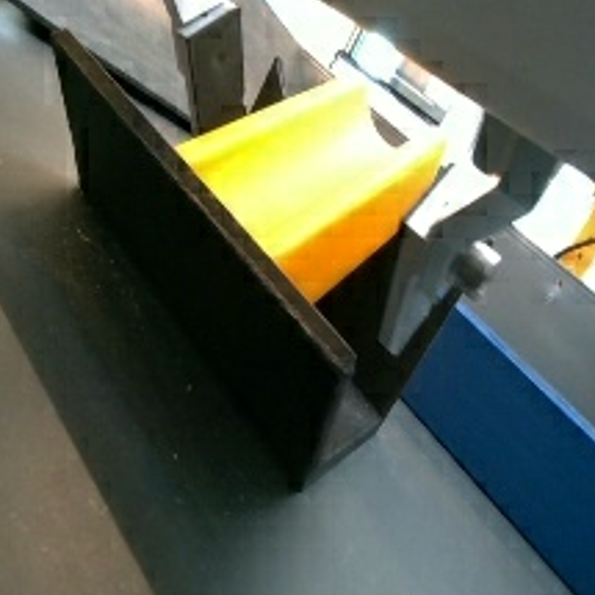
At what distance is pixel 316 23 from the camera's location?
3.23 meters

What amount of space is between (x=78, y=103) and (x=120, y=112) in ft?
0.09

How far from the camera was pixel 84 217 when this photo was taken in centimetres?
14.6

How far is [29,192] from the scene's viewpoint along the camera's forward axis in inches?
5.22

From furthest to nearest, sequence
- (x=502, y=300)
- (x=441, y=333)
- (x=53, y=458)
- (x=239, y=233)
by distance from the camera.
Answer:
(x=502, y=300), (x=441, y=333), (x=239, y=233), (x=53, y=458)

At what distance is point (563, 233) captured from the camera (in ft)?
7.19

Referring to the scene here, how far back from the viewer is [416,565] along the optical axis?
0.13 m

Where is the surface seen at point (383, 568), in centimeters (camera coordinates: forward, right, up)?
(11.8, 2.3, -5.6)

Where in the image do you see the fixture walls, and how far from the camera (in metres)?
[214, 286], 0.110 metres

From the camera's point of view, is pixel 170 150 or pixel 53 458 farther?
pixel 170 150

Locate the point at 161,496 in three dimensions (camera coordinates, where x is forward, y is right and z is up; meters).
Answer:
(0.084, -0.027, -0.030)

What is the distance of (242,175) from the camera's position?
0.14 metres

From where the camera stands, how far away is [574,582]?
0.689ft

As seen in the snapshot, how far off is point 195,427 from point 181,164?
0.163 ft

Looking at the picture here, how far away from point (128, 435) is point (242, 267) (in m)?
0.04

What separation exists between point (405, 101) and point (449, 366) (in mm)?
2565

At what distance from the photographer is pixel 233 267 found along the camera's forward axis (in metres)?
0.10

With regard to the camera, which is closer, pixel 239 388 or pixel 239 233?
pixel 239 233
